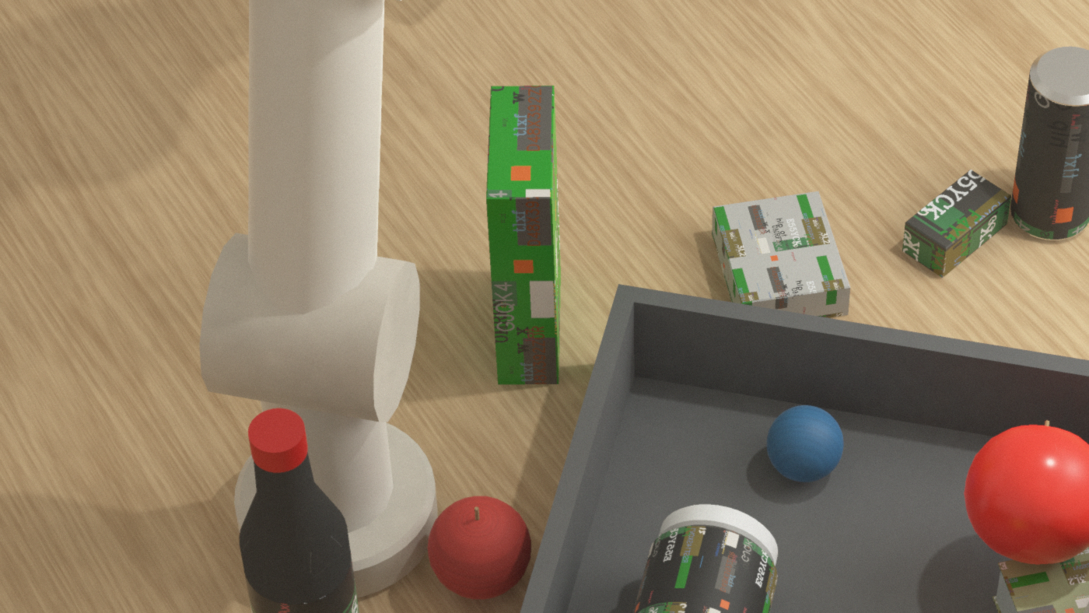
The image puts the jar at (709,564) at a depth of 1.6 m.
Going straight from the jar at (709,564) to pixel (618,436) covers 0.2 m.
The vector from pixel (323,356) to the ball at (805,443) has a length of 0.3 m.
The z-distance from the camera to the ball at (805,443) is 1.7 m.
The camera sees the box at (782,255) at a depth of 1.8 m.
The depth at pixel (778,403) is 1.8 m.
